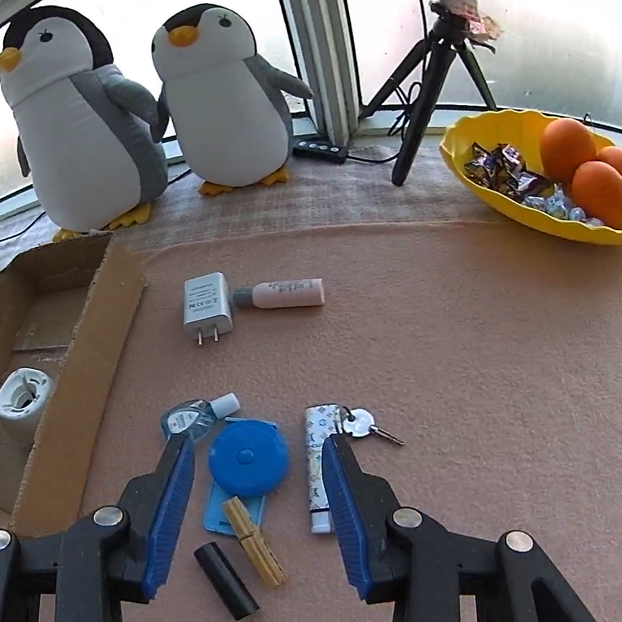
the white charger, width
Answer: 0.037 meters.
Say the depth of the small pink tube.
Answer: 0.284 meters.
